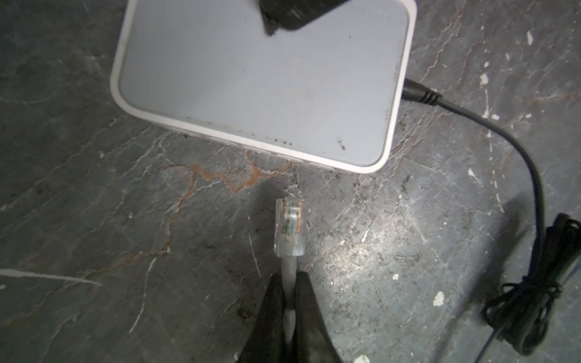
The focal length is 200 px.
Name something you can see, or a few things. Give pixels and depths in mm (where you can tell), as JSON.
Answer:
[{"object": "plug", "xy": [290, 226], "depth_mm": 84}, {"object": "switch", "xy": [261, 85], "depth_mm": 77}, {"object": "cable", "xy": [289, 267]}]

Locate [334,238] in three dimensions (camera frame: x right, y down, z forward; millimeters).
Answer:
(22, 31, 101)

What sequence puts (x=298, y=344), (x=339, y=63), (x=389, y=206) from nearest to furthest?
(x=298, y=344) < (x=339, y=63) < (x=389, y=206)

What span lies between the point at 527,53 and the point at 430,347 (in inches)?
6.31

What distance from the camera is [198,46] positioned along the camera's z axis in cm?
7.3

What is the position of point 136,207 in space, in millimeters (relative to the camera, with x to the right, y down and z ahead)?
(-68, 15, 91)

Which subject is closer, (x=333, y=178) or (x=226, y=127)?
(x=226, y=127)

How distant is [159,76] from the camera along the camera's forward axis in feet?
0.234

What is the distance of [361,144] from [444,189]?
0.062 meters

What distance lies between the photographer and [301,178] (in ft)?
0.324

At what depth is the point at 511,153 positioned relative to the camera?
0.113 m

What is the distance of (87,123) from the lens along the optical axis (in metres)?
0.088

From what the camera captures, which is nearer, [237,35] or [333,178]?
[237,35]

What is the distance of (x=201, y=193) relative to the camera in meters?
0.094

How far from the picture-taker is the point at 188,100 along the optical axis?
0.238 ft

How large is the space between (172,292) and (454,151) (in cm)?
15.5

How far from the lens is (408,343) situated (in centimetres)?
10.5

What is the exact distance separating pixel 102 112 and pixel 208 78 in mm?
56
